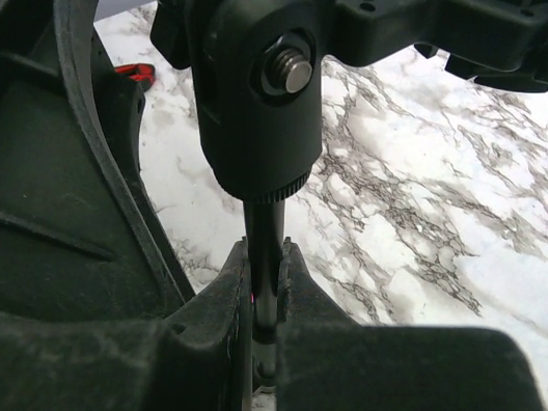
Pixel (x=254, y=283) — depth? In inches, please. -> Pixel (x=254, y=283) sits about 4.1 in away.
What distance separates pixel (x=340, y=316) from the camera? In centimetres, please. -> It's roughly 8.3 cm from the lens.
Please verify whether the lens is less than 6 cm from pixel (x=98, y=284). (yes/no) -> No.
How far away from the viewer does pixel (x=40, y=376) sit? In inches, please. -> The camera is 1.3 in from pixel (x=40, y=376).
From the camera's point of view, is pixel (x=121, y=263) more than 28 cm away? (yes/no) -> No.
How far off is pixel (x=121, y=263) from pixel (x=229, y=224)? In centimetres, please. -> approx 26.7 cm
